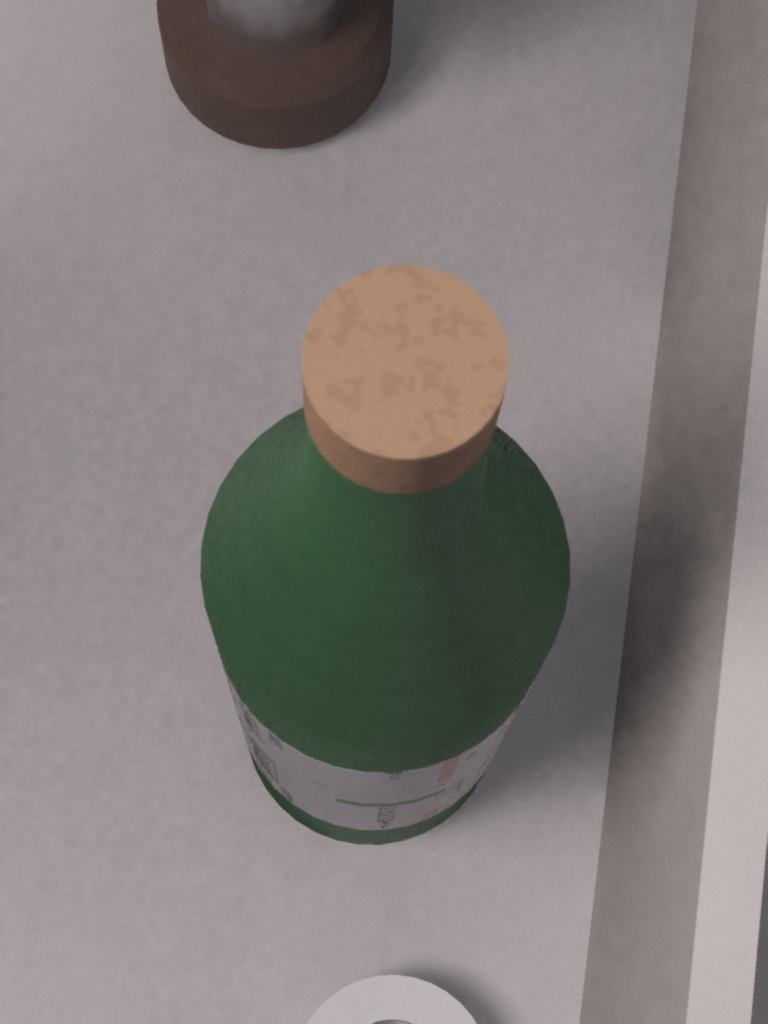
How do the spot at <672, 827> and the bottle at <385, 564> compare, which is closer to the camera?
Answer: The bottle at <385, 564>.
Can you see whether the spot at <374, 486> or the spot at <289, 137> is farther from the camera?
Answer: The spot at <289, 137>.
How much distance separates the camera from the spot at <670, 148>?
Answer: 606 mm.
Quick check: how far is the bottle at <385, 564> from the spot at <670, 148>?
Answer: 337 mm.
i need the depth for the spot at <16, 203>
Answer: 595 mm.
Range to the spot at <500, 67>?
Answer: 613 mm.
